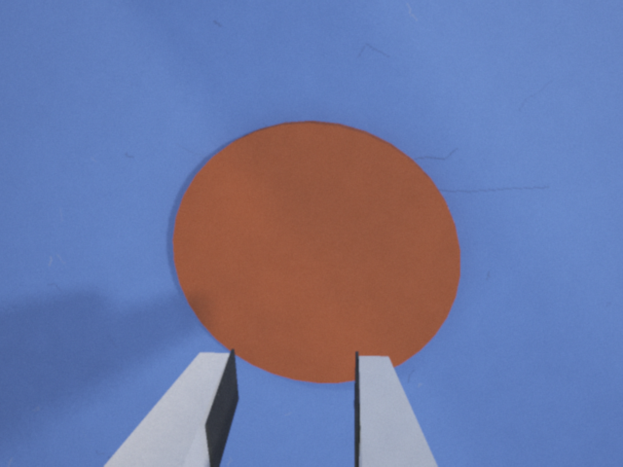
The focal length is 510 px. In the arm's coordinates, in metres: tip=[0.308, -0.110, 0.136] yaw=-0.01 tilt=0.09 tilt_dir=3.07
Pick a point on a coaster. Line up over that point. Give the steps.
Coaster: at (316, 250)
Where the gripper would land: (330, 251)
Offset right in the image ≈ -0.004 m
Offset up in the image ≈ 0.000 m
Image right, in the arm's axes = (cos(yaw), sin(yaw)) = (cos(-0.01), sin(-0.01)) = (1.000, -0.010)
Image up, in the arm's axes = (-sin(yaw), cos(yaw)) = (0.010, 1.000)
Move = offset right × image right + offset up × image up = -0.004 × (1.000, -0.010) + 0.000 × (0.010, 1.000) = (-0.004, 0.000) m
Goal = tip + move = (0.308, -0.110) + (-0.004, 0.000) = (0.304, -0.110) m
Length of the move = √((-0.004)² + 0.000²) = 0.004 m
Lined up to begin with (within 0.02 m)? 0.004 < 0.02, so yes
